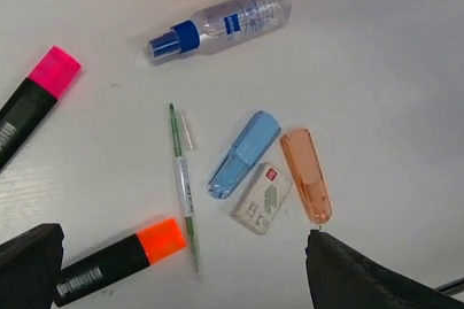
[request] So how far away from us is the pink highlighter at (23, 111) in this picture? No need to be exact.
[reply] 32 centimeters.
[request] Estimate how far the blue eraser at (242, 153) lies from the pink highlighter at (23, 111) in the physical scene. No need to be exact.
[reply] 17 centimeters.
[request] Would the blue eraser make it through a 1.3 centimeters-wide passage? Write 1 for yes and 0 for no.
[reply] 0
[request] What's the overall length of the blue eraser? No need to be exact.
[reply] 9 centimeters.
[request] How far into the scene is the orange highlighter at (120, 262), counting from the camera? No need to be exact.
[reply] 33 centimeters.
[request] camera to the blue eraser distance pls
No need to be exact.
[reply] 37 centimeters.
